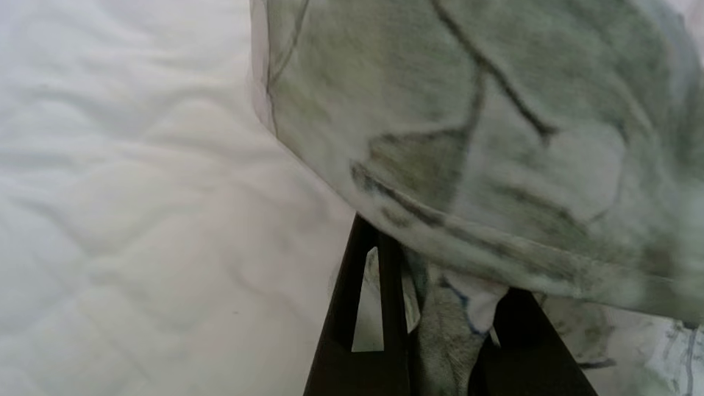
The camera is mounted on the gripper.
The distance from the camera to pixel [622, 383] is 219 mm.
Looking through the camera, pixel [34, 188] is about 281 mm away.
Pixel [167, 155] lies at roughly 286 mm from the camera.
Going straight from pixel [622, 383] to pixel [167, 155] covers 273 mm.
